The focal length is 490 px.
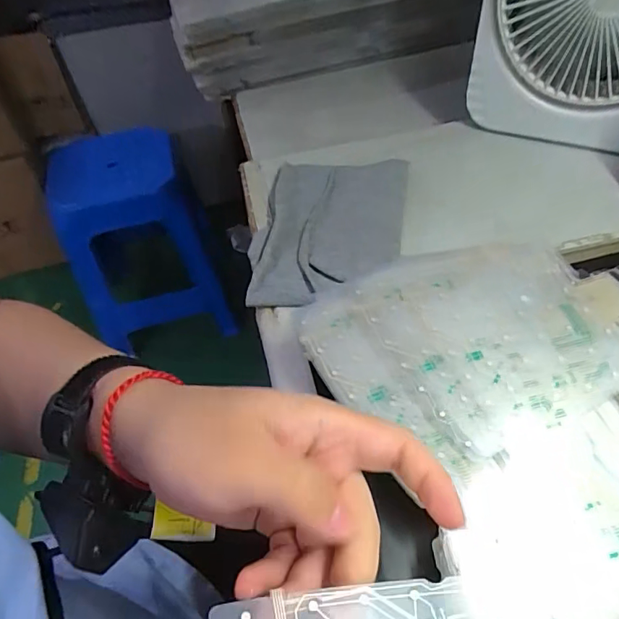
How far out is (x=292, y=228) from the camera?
416 millimetres

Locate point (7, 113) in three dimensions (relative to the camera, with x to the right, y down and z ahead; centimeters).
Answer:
(-73.7, -47.4, 130.1)

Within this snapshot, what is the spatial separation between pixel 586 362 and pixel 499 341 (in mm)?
48

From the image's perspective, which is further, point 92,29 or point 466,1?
point 92,29

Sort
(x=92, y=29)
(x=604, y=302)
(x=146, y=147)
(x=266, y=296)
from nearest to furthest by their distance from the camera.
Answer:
(x=604, y=302)
(x=266, y=296)
(x=146, y=147)
(x=92, y=29)

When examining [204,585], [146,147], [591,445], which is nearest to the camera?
[591,445]

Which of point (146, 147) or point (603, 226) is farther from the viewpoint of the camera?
point (146, 147)

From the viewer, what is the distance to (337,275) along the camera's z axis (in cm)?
37.1

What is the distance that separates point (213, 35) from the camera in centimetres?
56.0

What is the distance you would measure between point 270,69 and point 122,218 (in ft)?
2.097

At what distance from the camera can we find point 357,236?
395 mm

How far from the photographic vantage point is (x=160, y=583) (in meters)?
0.411

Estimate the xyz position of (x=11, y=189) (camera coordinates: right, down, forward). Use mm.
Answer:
(-819, -327, 1447)

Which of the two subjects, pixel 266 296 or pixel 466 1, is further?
pixel 466 1

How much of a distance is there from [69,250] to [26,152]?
1.123 ft

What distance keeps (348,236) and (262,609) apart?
0.291m

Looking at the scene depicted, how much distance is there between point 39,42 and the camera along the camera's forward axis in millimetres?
1257

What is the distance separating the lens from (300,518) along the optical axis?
0.572ft

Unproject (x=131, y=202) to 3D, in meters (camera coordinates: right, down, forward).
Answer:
(-0.374, -0.224, 1.094)

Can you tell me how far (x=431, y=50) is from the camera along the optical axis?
0.649 meters

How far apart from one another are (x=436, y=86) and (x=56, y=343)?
505mm

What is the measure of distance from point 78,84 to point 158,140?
0.512 metres

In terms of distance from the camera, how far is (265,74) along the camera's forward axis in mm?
612
